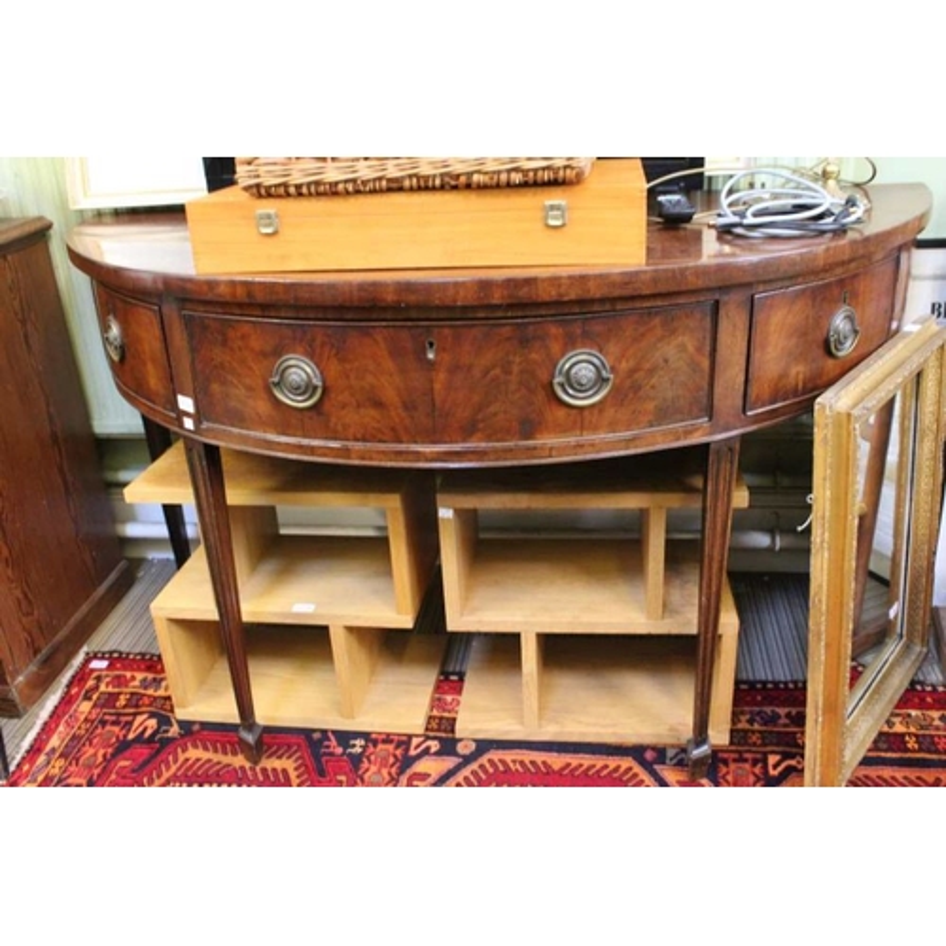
Input: Tell me how long the wicker basket is, end to end.
Output: 0.50 metres
Input: how long is the thing, the wooden box
Output: 0.65 metres
